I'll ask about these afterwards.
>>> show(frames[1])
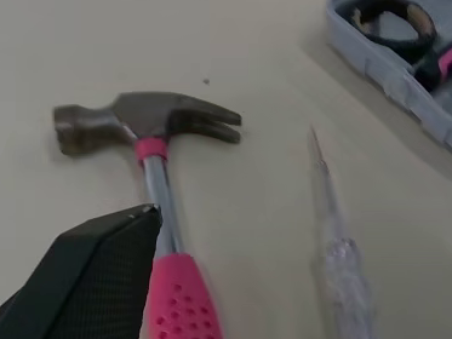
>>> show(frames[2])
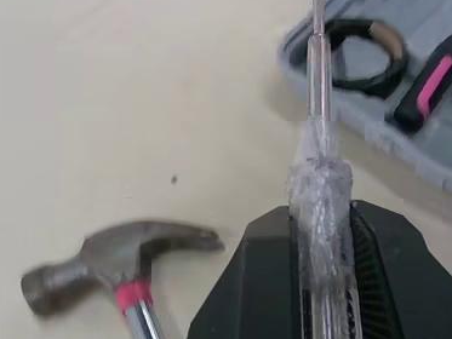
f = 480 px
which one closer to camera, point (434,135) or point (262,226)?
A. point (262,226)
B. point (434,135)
A
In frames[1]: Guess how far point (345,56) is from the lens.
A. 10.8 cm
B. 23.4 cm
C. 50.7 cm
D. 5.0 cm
B
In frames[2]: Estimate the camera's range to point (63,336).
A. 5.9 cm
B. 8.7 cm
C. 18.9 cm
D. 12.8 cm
C
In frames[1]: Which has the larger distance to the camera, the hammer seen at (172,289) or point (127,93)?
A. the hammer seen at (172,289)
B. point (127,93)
B
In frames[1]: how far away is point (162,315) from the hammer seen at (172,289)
0.9 cm
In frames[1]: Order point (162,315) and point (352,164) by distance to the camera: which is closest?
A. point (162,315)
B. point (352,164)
A
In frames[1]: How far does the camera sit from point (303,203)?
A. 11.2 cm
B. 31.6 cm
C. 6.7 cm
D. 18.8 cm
D
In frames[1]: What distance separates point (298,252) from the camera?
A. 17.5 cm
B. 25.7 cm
A
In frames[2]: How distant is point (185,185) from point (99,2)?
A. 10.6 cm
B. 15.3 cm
B
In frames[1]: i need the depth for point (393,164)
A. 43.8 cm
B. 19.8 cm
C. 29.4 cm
B
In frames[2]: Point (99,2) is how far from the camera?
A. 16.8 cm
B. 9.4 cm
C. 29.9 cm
C
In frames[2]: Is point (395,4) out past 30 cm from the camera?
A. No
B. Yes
A
